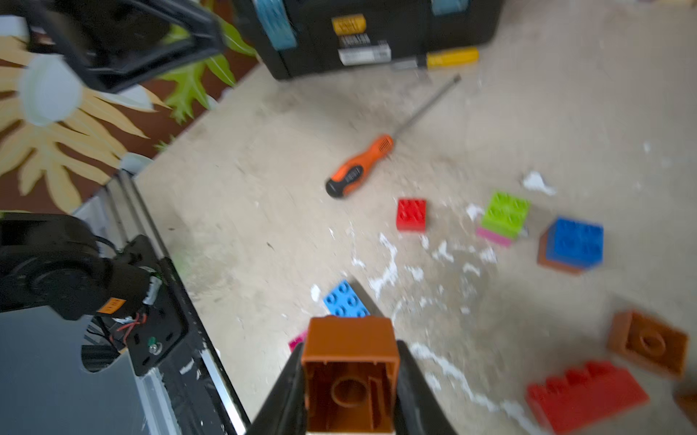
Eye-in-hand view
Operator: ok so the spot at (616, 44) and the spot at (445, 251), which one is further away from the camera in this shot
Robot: The spot at (616, 44)
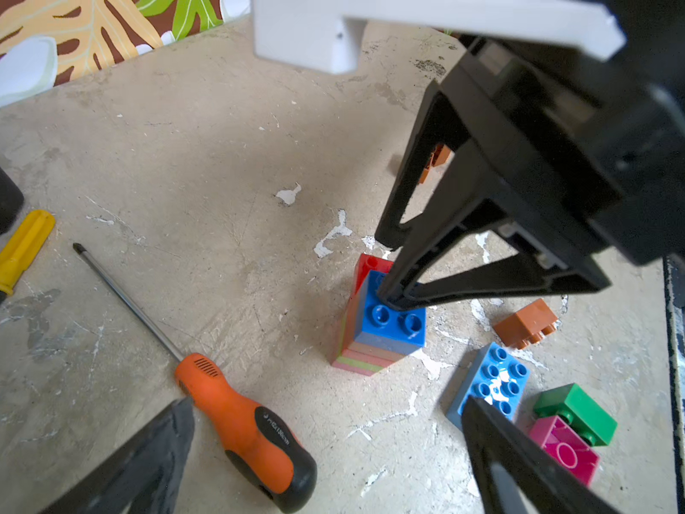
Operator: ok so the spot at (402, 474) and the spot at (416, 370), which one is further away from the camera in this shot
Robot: The spot at (416, 370)
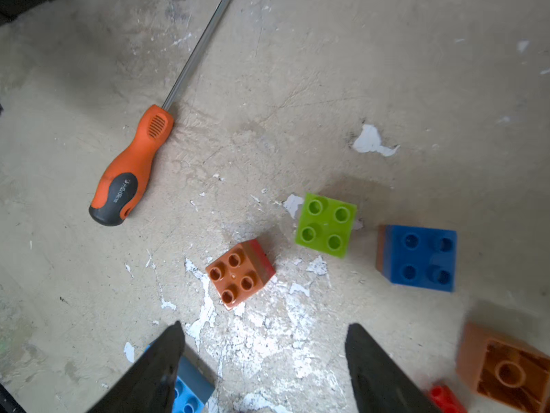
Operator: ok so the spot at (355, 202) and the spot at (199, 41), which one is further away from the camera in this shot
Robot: The spot at (199, 41)
